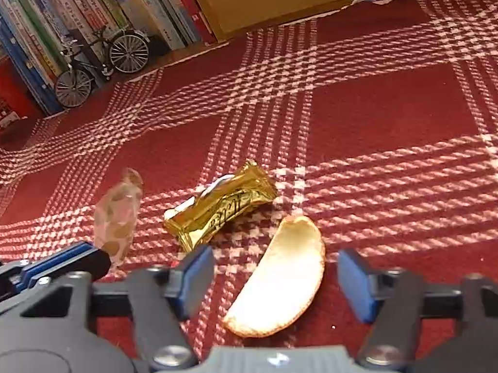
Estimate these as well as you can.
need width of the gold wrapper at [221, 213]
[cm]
Roughly 2.5 centimetres.
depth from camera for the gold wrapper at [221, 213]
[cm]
Close to 22.1 centimetres.
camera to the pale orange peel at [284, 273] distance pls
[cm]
Close to 18.4 centimetres.
